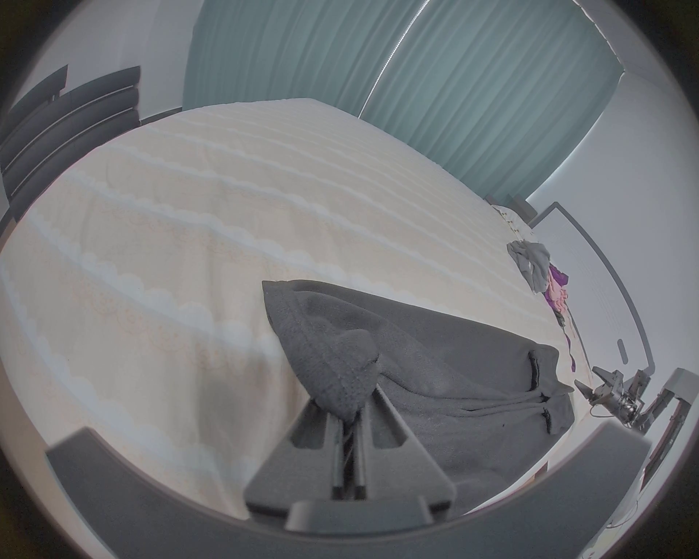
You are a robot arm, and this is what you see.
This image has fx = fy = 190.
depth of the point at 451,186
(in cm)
roughly 72.9 centimetres
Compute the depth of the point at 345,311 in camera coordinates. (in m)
roughly 0.137 metres
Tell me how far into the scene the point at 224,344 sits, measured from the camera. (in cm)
roughly 9.9 centimetres
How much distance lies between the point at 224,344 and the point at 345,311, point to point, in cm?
roughly 8.4 centimetres
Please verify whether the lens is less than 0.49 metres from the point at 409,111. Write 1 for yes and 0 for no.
0
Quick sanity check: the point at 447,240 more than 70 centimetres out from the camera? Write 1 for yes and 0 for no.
0
